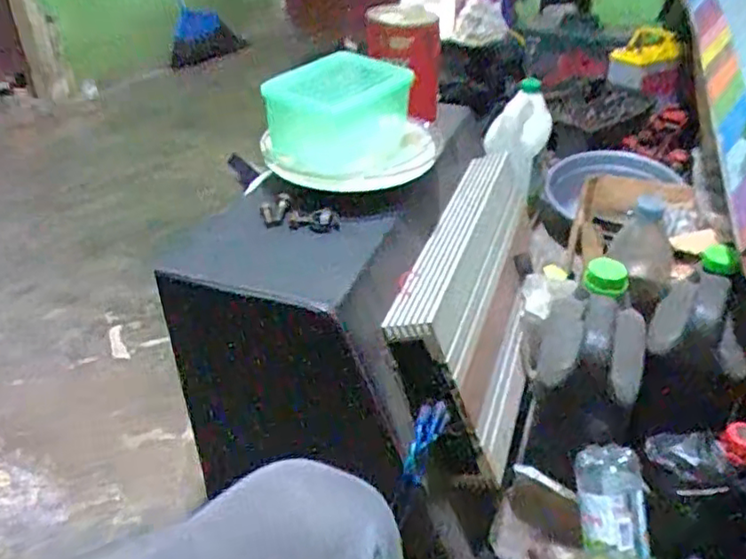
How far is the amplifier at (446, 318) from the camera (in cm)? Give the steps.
Opposite edges: (475, 157), (467, 486)
Real span ~ 40.9 cm
Span in pixels = sqrt((475 - 467)**2 + (486 - 157)**2) = 329 px
Focal length ~ 630 px
Depth = focal length * real span / span in pixels = 630 * 40.9 / 329 = 78.3 cm
